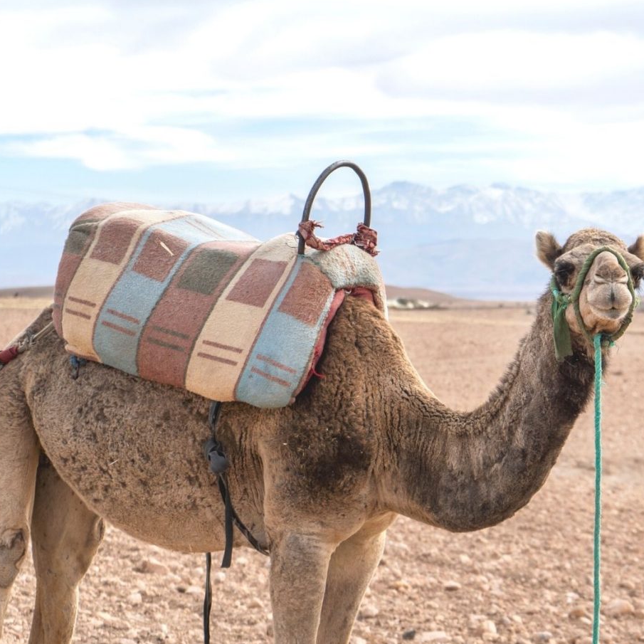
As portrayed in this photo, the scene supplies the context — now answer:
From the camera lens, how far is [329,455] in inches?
169

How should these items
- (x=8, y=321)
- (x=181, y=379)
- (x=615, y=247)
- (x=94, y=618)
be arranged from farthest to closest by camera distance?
(x=8, y=321), (x=94, y=618), (x=181, y=379), (x=615, y=247)

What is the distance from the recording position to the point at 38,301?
44312mm

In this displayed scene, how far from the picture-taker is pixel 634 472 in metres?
13.2

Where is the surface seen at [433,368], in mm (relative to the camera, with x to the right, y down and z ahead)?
(2473, 1040, 22475)

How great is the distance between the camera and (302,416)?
4353mm

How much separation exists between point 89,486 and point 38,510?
682mm

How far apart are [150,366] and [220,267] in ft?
1.88

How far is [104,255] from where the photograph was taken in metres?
5.08

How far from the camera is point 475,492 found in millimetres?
4189

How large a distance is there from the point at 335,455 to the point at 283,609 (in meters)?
0.68

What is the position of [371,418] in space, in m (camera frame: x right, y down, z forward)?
(0.22, 0.42, 4.39)

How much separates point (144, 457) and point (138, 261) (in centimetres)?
97

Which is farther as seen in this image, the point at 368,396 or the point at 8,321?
the point at 8,321

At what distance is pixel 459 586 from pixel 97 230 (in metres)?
4.68

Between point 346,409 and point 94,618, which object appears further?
point 94,618

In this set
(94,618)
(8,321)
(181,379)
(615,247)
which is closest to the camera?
(615,247)

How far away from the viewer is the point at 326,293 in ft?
14.8

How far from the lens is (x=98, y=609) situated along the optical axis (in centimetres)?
697

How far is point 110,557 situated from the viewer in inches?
312

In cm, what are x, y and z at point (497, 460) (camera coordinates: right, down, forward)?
(72, 57, 416)

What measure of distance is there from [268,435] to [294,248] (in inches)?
35.6

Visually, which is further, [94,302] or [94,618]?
[94,618]
